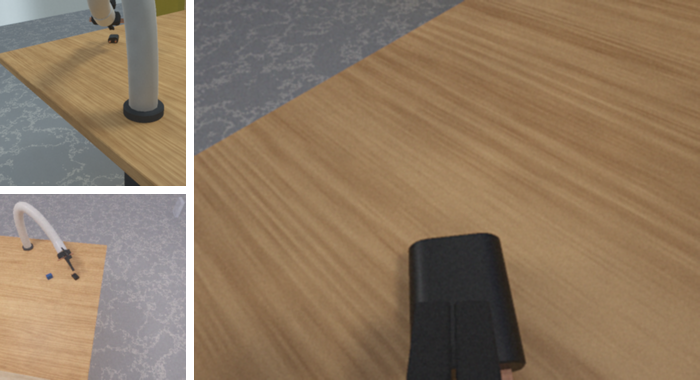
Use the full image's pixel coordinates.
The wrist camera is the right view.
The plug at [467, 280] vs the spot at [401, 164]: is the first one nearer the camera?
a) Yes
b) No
a)
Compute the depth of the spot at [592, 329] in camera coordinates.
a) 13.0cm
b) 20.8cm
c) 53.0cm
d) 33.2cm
a)
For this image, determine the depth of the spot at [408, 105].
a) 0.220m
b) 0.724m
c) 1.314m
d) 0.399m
a)
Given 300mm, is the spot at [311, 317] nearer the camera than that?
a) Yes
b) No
a)
